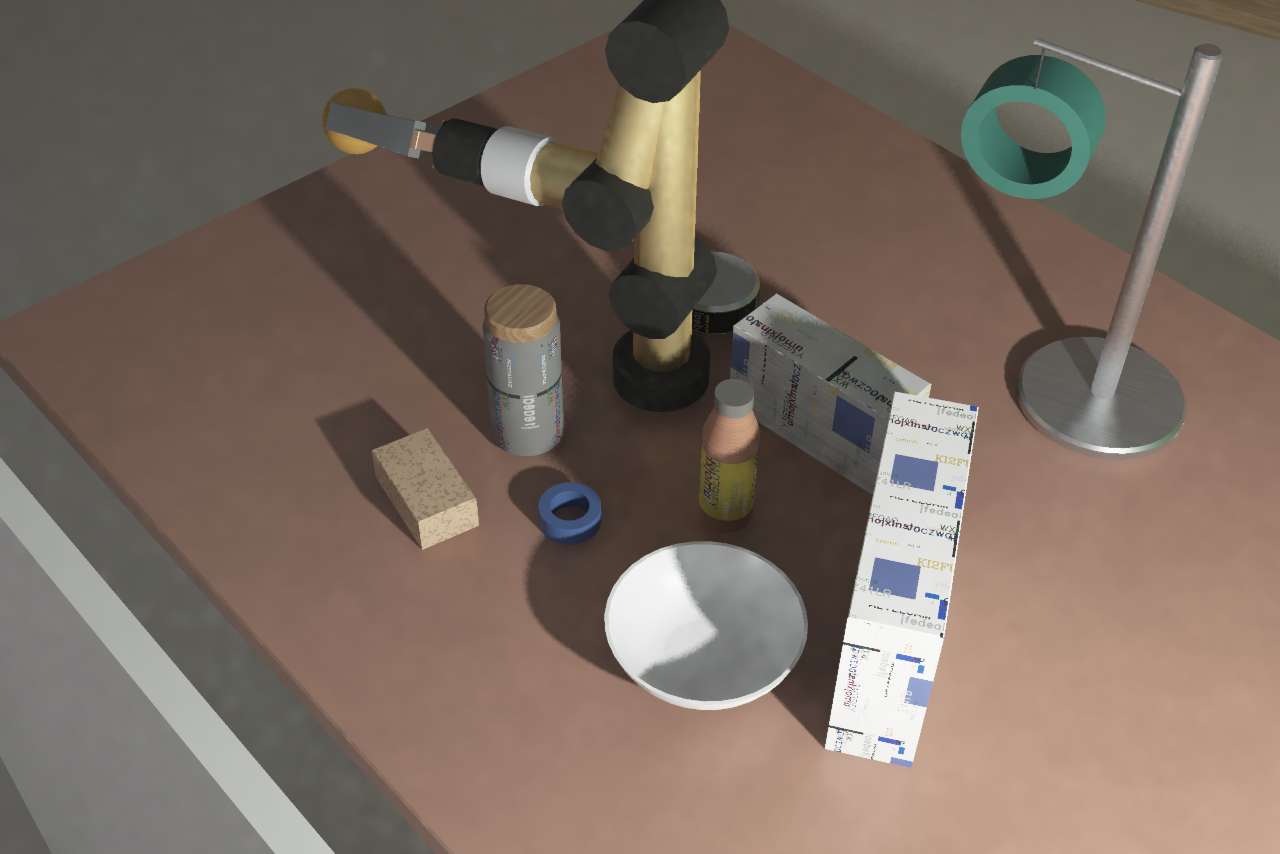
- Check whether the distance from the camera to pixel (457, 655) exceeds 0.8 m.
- Yes.
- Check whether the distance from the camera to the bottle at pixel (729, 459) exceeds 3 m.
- No.
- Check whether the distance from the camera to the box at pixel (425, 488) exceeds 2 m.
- No.
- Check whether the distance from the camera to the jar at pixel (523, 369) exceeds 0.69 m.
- Yes.
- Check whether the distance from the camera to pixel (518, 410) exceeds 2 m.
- No.
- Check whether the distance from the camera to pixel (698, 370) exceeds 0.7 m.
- Yes.
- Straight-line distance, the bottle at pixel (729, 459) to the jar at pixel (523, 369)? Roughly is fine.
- About 0.2 m.
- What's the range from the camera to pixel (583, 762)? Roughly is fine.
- Roughly 1.1 m from the viewpoint.
